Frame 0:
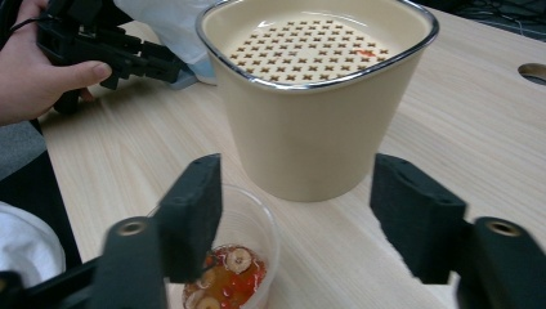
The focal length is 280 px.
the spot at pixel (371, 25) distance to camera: 22.4 cm
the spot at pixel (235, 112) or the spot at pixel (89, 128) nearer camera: the spot at pixel (235, 112)
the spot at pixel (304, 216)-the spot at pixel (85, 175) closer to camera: the spot at pixel (304, 216)
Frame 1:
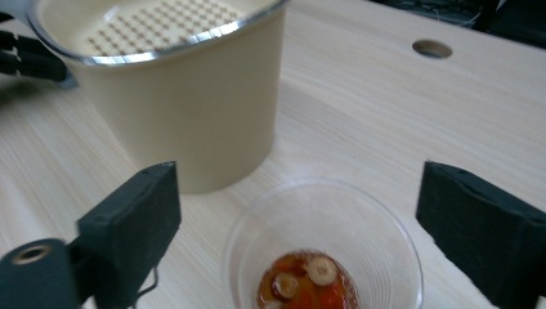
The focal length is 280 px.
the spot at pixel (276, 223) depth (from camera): 21.1 cm
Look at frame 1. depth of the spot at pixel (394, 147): 25.7 cm
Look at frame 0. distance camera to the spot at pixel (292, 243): 22.1 cm
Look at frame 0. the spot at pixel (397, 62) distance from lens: 15.3 cm
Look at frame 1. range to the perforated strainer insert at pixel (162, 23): 20.3 cm
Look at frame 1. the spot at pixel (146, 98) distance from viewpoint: 14.7 cm
